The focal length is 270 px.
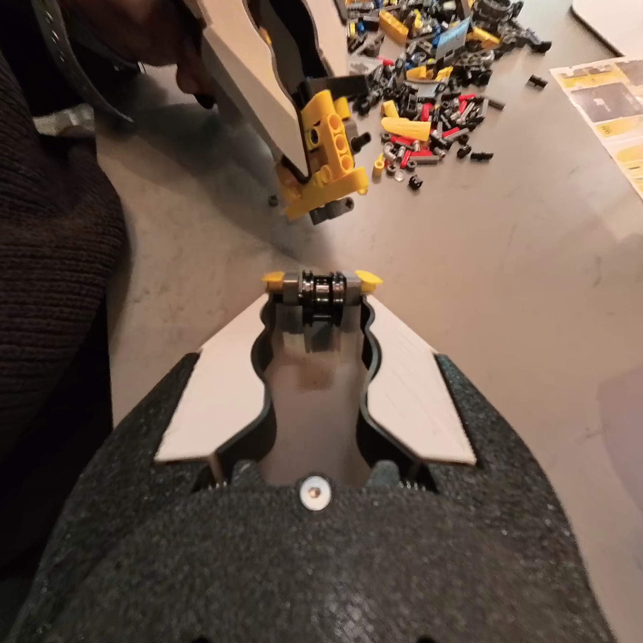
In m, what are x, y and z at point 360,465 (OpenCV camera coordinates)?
(0.021, 0.077, 0.143)

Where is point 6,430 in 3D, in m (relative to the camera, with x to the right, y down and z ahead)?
(-0.132, 0.046, 0.113)

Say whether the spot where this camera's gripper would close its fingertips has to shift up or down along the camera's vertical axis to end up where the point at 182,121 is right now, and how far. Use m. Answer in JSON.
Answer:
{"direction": "up", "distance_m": 0.147}

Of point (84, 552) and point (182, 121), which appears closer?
point (84, 552)

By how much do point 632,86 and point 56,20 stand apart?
1.509ft

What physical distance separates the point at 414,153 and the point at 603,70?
22.8 centimetres

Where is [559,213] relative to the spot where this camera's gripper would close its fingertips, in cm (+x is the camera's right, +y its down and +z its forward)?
(17.9, -6.7, 5.1)

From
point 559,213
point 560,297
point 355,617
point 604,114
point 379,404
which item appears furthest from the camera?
point 604,114

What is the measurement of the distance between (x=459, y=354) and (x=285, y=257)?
0.418 ft

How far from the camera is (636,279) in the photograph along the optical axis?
187mm

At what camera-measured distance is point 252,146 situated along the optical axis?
21.3 centimetres

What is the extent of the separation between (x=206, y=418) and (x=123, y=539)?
2.7 cm

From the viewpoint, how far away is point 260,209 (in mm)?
194

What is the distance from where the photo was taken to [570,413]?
6.14 inches

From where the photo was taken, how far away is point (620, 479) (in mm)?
145

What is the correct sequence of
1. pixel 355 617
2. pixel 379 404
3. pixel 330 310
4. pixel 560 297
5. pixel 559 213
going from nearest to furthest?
pixel 355 617 < pixel 379 404 < pixel 330 310 < pixel 560 297 < pixel 559 213

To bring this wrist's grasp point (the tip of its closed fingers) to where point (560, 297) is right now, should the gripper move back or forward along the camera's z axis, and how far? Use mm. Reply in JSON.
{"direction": "forward", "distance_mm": 28}

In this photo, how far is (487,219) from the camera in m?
0.20

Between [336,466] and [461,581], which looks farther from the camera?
[336,466]

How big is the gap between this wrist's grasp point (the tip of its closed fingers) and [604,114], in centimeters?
31.4

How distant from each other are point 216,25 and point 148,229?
0.403 ft

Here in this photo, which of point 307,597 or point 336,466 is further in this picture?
point 336,466

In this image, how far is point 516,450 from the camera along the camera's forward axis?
2.50 inches

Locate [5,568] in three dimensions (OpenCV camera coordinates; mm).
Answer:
(-202, 158, 172)

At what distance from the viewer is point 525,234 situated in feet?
0.64

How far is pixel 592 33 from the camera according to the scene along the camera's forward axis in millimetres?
280

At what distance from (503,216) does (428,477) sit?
0.691 feet
